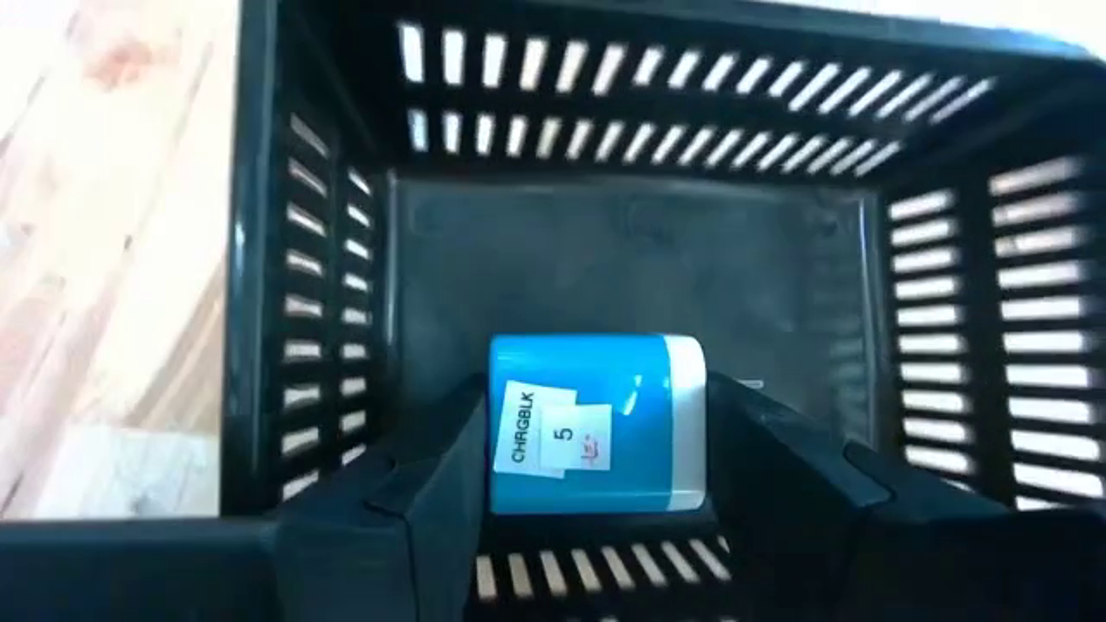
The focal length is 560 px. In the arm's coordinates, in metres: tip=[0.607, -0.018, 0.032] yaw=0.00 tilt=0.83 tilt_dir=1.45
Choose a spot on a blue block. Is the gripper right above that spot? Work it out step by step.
Blue block: pixel (595, 424)
Where the gripper would land: (604, 402)
Gap right in the image: about -0.004 m
Gap up in the image: about -0.007 m
Image right, in the arm's axes = (cos(yaw), sin(yaw)) = (cos(0.00), sin(0.00)) = (1.000, 0.000)
Image up, in the arm's axes = (-sin(yaw), cos(yaw)) = (0.000, 1.000)
Move = gap right * image right + gap up * image up = -0.004 * (1.000, 0.000) + (-0.007) * (0.000, 1.000) = (-0.004, -0.007) m
Goal = tip + move = (0.607, -0.018) + (-0.004, -0.007) = (0.603, -0.025) m
Length of the move = sqrt((-0.004)^2 + (-0.007)^2) = 0.008 m
Lined up (within 0.02 m)? 0.008 < 0.02, so yes
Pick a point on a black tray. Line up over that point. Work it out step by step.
Black tray: pixel (311, 260)
Where the gripper would land: (604, 402)
Gap right in the image: about -0.056 m
Gap up in the image: about 0.022 m
Image right, in the arm's axes = (cos(yaw), sin(yaw)) = (cos(0.00), sin(0.00)) = (1.000, 0.000)
Image up, in the arm's axes = (-sin(yaw), cos(yaw)) = (0.000, 1.000)
Move = gap right * image right + gap up * image up = -0.056 * (1.000, 0.000) + 0.022 * (0.000, 1.000) = (-0.056, 0.022) m
Goal = tip + move = (0.607, -0.018) + (-0.056, 0.022) = (0.551, 0.004) m
Length of the move = sqrt((-0.056)^2 + 0.022^2) = 0.060 m
Lined up before the move (within 0.02 m)? 0.060 >= 0.02, so no
